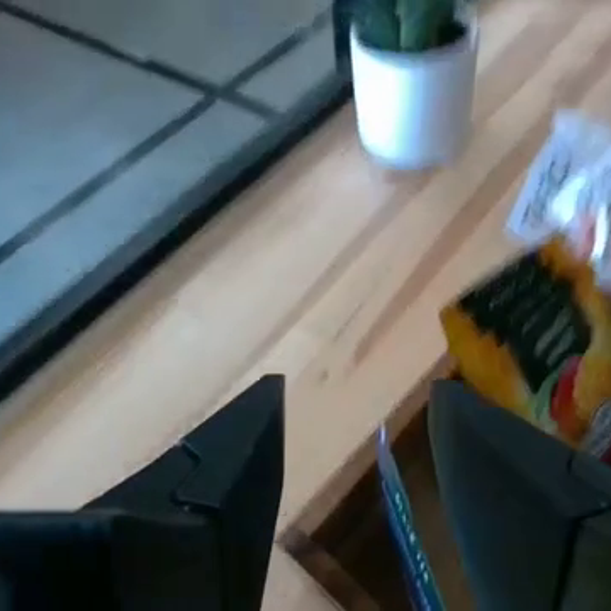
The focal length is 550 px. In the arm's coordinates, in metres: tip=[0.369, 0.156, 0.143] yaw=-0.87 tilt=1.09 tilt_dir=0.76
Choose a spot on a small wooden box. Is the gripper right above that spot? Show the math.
Small wooden box: pixel (335, 526)
Spot straight below the gripper: (387, 597)
Error right in the image ≈ -0.017 m
Error up in the image ≈ 0.018 m
Image right, in the arm's axes = (cos(yaw), sin(yaw)) = (cos(-0.87), sin(-0.87)) = (0.645, -0.764)
Image up, in the arm's axes = (-sin(yaw), cos(yaw)) = (0.764, 0.645)
Move = error right × image right + error up × image up = -0.017 × (0.645, -0.764) + 0.018 × (0.764, 0.645) = (0.003, 0.025) m
Target = tip + move = (0.369, 0.156) + (0.003, 0.025) = (0.372, 0.181) m
Distance to move = √(0.003² + 0.025²) = 0.025 m
Lined up (within 0.02 m)? 0.025 ≥ 0.02, so no
